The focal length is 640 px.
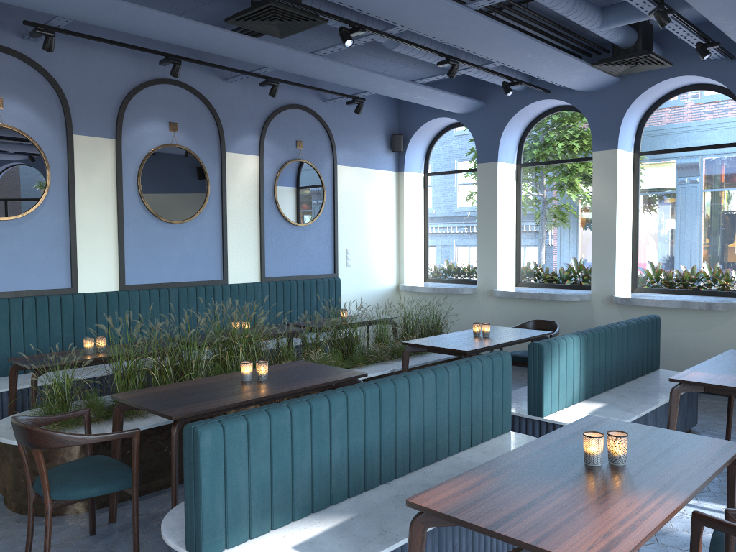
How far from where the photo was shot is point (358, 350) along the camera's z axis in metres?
6.07

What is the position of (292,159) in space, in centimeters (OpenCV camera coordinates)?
(-95, -148, 810)

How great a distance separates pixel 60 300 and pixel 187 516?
427cm

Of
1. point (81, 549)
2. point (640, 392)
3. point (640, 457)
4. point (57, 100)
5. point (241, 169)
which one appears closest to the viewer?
point (640, 457)

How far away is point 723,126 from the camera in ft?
23.0

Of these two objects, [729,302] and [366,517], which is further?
[729,302]

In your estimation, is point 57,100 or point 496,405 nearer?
point 496,405

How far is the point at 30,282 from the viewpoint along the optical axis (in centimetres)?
588

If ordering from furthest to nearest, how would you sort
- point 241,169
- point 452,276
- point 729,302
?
point 452,276 > point 241,169 > point 729,302

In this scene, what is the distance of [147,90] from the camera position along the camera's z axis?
6653 mm

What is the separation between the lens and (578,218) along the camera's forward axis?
323 inches

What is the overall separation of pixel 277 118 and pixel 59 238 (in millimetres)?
3043

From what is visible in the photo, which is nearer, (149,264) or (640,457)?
(640,457)

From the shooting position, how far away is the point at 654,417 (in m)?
4.61

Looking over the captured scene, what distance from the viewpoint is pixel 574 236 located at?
27.1 ft

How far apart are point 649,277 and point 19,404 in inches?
267

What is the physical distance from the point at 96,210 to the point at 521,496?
5410mm

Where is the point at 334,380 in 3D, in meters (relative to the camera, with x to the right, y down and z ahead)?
(-0.21, 0.66, 4.04)

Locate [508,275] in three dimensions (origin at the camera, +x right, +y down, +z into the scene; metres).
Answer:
(1.92, 0.00, 8.70)

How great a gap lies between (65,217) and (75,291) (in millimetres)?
715

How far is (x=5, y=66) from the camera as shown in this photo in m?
5.67

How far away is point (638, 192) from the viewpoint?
7.65 metres

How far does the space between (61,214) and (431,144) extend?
5.54m
